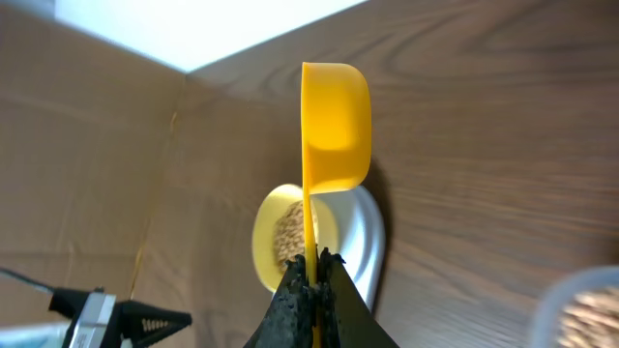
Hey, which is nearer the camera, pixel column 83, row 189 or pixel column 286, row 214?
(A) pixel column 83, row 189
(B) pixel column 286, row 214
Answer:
B
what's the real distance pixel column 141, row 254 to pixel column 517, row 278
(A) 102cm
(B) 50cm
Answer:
A
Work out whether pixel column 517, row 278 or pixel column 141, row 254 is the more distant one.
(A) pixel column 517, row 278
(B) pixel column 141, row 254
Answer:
B
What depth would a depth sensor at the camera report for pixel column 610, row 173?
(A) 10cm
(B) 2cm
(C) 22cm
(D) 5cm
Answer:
C
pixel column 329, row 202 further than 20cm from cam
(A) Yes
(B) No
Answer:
A
